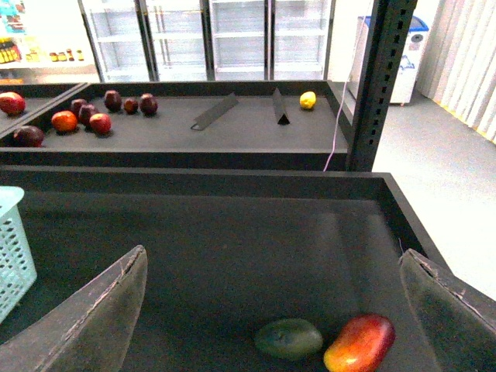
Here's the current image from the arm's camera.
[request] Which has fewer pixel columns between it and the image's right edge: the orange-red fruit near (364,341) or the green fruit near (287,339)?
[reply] the orange-red fruit
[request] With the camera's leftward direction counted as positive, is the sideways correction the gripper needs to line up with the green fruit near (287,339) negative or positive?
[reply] negative
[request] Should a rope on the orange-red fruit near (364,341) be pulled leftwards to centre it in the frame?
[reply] yes
